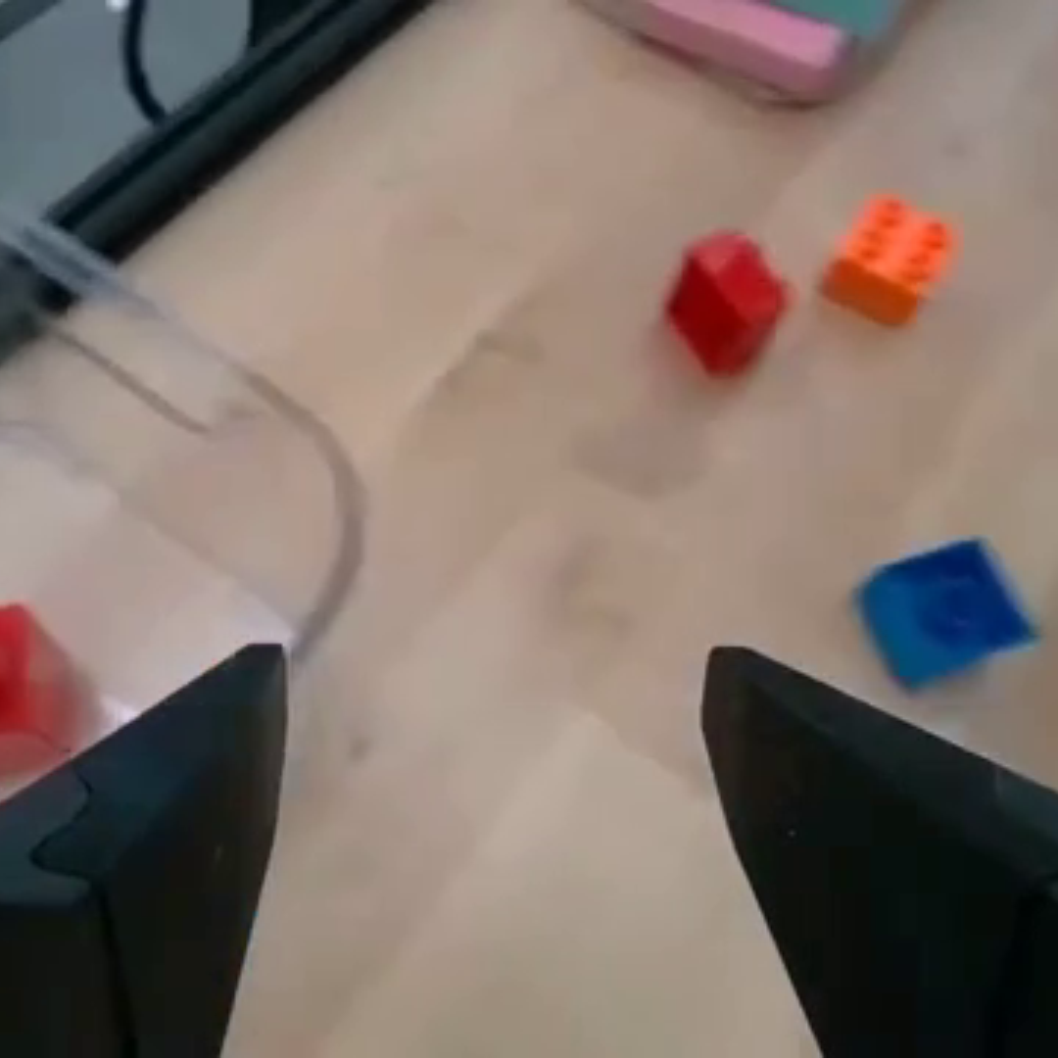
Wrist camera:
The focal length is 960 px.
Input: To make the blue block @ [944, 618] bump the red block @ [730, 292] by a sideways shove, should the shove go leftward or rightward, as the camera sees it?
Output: Leftward.
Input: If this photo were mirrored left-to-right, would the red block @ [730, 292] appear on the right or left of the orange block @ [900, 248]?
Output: Right.
